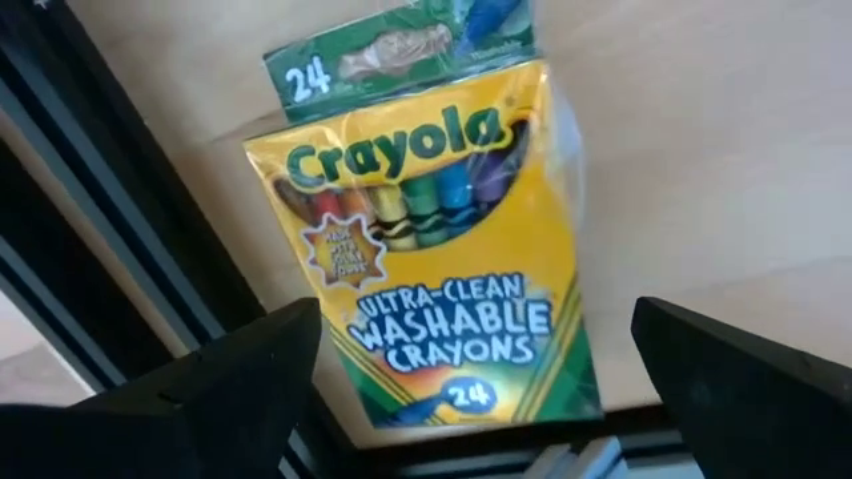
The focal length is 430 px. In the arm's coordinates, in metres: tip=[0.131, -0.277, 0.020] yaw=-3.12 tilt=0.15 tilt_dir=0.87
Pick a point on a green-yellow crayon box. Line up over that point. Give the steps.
Green-yellow crayon box: pixel (439, 253)
Going straight down, the gripper lands at: (470, 306)
Offset right in the picture ≈ -0.008 m
Offset up in the picture ≈ 0.014 m
Picture right, in the arm's axes = (cos(yaw), sin(yaw)) = (cos(-3.12), sin(-3.12)) = (-1.000, -0.022)
Picture up, in the arm's axes = (-sin(yaw), cos(yaw)) = (0.022, -1.000)
Move = offset right * picture right + offset up * picture up = -0.008 * (-1.000, -0.022) + 0.014 * (0.022, -1.000) = (0.008, -0.014) m
Goal = tip + move = (0.131, -0.277) + (0.008, -0.014) = (0.139, -0.291) m
Length of the move = sqrt(0.008^2 + (-0.014)^2) = 0.016 m
Lined up before moving (within 0.02 m)? 0.016 < 0.02, so yes
